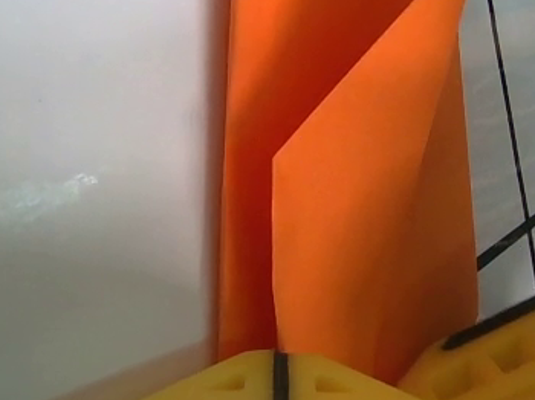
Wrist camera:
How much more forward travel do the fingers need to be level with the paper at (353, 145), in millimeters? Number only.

32

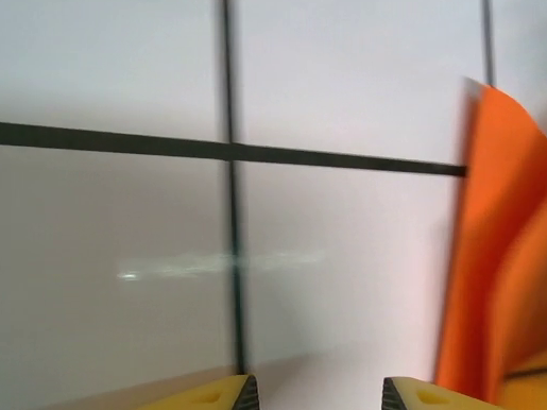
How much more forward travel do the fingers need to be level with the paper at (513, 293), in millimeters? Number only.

59

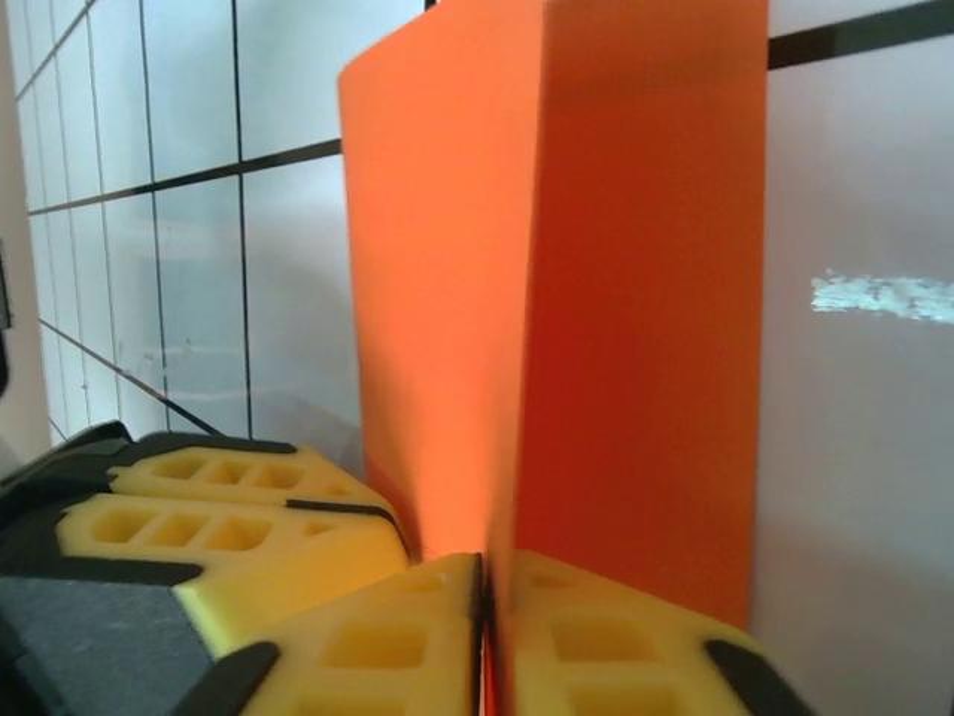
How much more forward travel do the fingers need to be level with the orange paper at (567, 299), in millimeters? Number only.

20

